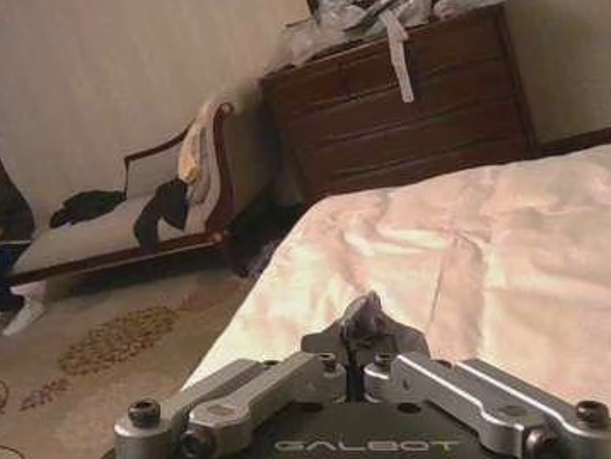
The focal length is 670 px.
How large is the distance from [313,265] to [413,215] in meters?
0.270

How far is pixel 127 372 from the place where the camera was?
279.4 centimetres

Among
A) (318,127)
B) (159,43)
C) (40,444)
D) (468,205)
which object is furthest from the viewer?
(159,43)

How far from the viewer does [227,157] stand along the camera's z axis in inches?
125.05

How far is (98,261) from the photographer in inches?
141.83

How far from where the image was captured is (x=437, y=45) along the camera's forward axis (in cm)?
293.5

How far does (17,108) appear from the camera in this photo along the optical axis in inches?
169.60

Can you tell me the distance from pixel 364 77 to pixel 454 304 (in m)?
2.190

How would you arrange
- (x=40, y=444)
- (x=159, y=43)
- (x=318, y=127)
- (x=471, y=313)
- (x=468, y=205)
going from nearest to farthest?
(x=471, y=313), (x=468, y=205), (x=40, y=444), (x=318, y=127), (x=159, y=43)

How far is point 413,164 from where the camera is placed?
3185mm

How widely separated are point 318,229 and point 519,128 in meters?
1.740

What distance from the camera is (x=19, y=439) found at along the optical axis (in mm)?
2557

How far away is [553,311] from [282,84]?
2456mm

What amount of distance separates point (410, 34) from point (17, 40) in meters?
2.560

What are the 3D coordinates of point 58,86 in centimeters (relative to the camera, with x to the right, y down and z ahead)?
(-154.9, -90.4, 415.1)

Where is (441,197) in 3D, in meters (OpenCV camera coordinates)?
(0.315, -0.077, 1.546)

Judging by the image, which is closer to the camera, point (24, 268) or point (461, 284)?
point (461, 284)

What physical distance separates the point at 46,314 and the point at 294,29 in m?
2.141

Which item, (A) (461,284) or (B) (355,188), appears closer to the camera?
(A) (461,284)

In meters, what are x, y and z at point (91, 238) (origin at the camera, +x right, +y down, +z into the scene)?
(-1.160, 0.043, 3.631)

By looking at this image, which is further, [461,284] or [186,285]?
[186,285]

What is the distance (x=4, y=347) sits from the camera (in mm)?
3593

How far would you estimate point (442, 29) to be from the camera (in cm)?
290.6
